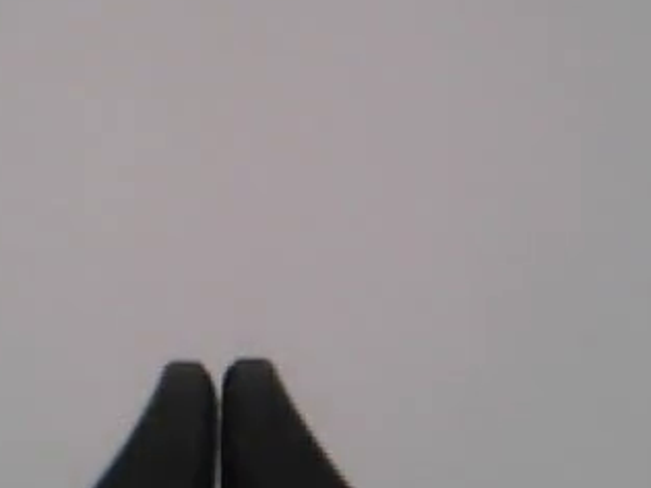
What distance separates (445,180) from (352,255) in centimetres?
4.1

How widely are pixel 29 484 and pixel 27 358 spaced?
0.038m

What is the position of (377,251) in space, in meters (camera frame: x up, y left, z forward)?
(-0.002, -0.017, 0.340)

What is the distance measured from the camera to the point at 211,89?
0.346m

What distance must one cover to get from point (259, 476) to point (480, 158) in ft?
0.881

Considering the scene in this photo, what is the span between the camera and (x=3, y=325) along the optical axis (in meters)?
0.326

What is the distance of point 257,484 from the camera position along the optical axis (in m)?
0.089

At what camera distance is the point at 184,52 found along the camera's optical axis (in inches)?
13.69

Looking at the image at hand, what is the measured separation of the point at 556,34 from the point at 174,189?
14.3 cm

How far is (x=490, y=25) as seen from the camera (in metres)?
0.357

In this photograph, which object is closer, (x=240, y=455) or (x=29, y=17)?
(x=240, y=455)

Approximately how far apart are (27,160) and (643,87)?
211 mm

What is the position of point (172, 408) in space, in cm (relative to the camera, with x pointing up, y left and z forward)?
(-1.6, 1.5, 10.3)

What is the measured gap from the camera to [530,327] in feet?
1.114

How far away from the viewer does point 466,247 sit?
343mm

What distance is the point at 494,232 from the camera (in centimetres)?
34.4

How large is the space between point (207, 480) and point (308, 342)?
0.241m

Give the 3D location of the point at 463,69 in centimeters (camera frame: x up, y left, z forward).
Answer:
(6.0, -4.8, 35.3)

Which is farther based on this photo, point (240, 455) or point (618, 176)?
point (618, 176)

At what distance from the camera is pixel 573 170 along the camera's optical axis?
0.350 m
